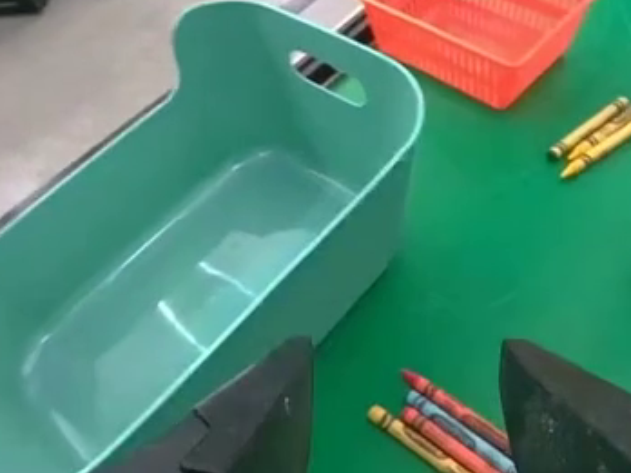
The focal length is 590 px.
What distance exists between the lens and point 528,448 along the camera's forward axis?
0.088 meters

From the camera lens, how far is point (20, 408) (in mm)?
351

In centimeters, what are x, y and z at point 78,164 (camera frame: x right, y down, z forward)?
(-68.9, -21.0, 177.6)

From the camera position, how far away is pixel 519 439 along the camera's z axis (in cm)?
9.2

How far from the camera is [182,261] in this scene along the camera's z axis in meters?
0.407

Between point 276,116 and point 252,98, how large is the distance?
0.020 m

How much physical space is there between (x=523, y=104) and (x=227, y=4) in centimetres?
22.8

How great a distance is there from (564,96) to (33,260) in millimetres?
388

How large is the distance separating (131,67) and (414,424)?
6.249 feet

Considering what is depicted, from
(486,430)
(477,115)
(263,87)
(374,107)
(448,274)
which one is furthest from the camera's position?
(477,115)

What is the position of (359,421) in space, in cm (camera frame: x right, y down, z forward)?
(2.5, 10.5, 32.6)

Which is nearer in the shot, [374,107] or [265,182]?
[374,107]

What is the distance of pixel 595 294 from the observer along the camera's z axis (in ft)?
1.131

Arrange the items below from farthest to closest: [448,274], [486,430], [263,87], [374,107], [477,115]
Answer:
[477,115] → [263,87] → [448,274] → [374,107] → [486,430]

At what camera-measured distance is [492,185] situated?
15.88 inches

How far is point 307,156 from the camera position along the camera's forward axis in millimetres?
426

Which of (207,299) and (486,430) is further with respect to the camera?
(207,299)

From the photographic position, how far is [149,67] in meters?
1.960

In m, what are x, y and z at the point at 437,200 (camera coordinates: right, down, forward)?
(0.085, -0.025, 0.404)

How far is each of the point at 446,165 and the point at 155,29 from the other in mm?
1898

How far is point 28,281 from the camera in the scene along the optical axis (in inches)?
14.63

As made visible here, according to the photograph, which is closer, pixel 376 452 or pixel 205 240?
pixel 376 452

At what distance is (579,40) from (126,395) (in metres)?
0.432
